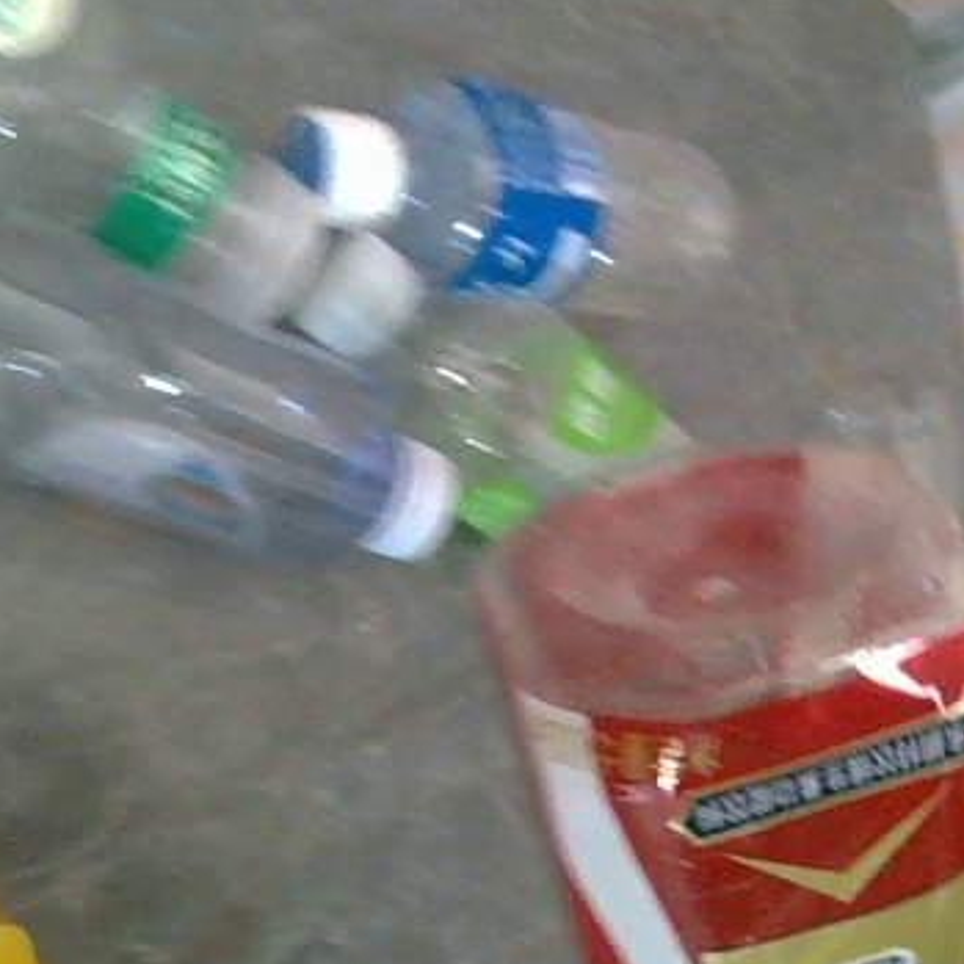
Trimming a strip off just one side edge, which side, right or left, would you crop to cut out the crushed red-labelled bottle seen at <744, 644> but keep the white cap seen at <338, 153>? -> right
Suppose the crushed red-labelled bottle seen at <744, 644> and the white cap seen at <338, 153> were shifted, keeping their distances from the camera, so it looked straight through both. Which would be at the back, the crushed red-labelled bottle seen at <744, 644> or the white cap seen at <338, 153>? -> the white cap
Which edge should a side-to-side scan start from, left or right, if the white cap seen at <338, 153> is meant to come after the crushed red-labelled bottle seen at <744, 644>? -> right
If you slide a sheet of paper up over the printed photo from its bottom edge, which of the white cap seen at <338, 153> or the crushed red-labelled bottle seen at <744, 644> gets hidden first? -> the crushed red-labelled bottle
Suppose you skip the white cap seen at <338, 153> except when it is farther from the camera than the crushed red-labelled bottle seen at <744, 644>. Do you skip the white cap seen at <338, 153>? -> no
